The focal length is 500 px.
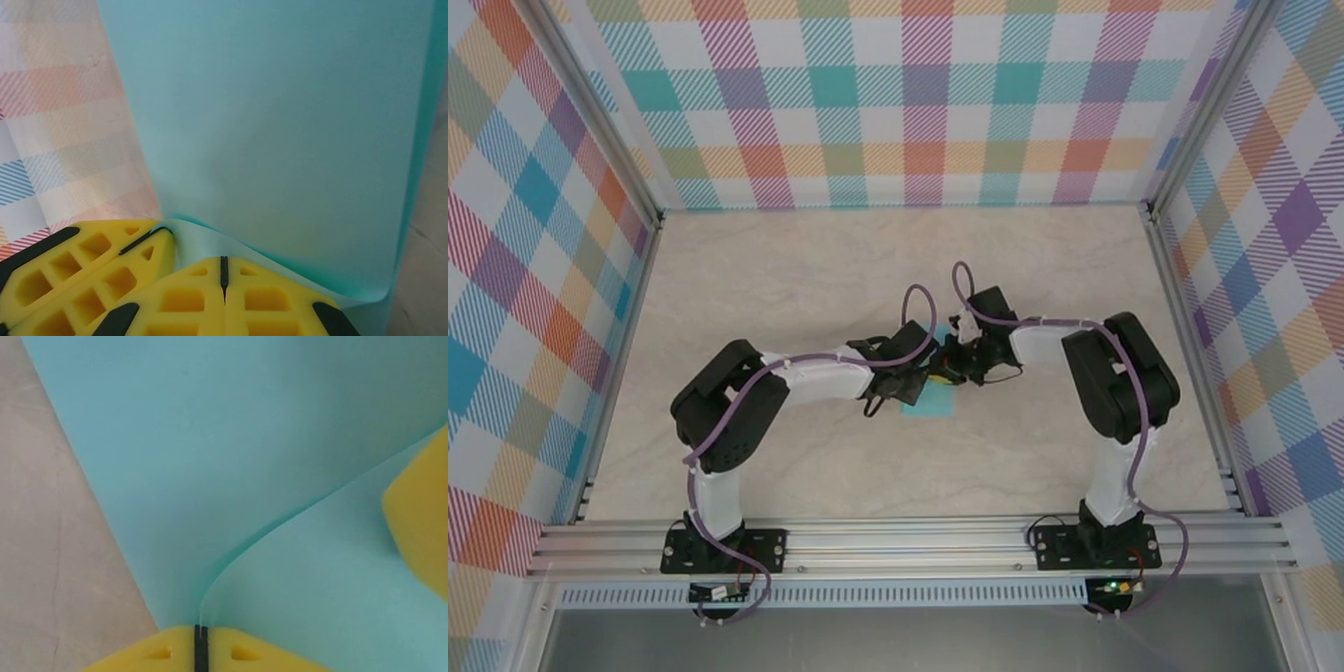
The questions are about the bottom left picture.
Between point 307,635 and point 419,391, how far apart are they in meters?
0.05

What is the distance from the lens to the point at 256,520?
9.7 centimetres

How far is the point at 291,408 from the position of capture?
95mm

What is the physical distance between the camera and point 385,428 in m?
0.10

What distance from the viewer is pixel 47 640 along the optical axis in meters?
0.10

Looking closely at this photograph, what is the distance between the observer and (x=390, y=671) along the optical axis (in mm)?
100

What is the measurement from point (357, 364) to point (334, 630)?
51mm

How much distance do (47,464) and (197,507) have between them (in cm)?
3.1

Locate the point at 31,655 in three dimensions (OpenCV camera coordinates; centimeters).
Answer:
(-3.8, 2.9, 9.8)

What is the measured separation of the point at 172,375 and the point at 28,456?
0.03 metres

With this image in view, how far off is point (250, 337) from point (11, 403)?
0.05 metres

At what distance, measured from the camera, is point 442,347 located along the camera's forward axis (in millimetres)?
95

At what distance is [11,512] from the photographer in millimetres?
97

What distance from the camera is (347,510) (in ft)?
0.32

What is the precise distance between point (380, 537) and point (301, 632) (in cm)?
2.4

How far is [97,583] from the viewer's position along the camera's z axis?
0.10 metres

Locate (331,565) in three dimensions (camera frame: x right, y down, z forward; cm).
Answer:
(2.0, 1.2, 9.7)

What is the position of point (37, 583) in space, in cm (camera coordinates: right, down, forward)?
(-3.6, 1.5, 9.7)
